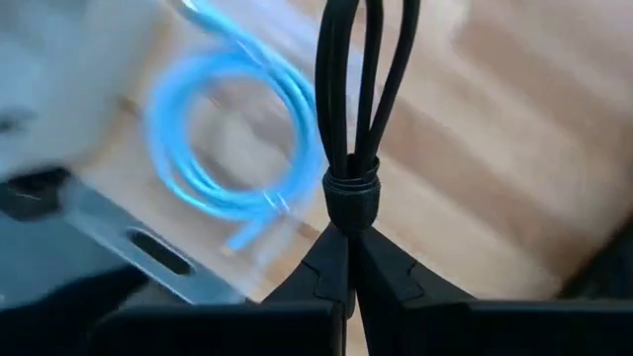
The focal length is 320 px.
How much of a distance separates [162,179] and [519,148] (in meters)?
0.321

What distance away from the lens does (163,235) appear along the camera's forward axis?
0.310 metres

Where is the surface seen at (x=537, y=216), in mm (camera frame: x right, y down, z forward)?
(189, 33, 280)

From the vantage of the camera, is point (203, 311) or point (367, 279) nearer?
point (203, 311)

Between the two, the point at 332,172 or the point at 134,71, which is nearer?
the point at 332,172

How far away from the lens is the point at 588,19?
0.837 ft

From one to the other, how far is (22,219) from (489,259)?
0.404m

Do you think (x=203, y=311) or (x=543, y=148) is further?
(x=543, y=148)

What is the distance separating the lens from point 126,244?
1.015ft

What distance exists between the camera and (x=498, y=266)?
11.34 inches

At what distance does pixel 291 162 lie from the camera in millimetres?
290

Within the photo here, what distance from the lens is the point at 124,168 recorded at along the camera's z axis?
1.003ft

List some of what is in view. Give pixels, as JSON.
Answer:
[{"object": "blue cable", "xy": [229, 139]}, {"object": "bundled black cable", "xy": [339, 110]}]

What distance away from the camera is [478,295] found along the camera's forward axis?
293 millimetres

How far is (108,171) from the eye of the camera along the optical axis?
0.307 m

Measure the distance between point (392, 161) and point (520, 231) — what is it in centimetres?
13.0

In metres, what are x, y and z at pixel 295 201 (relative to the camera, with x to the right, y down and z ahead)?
(-0.025, 0.021, 0.295)

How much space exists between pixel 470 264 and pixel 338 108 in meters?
0.260
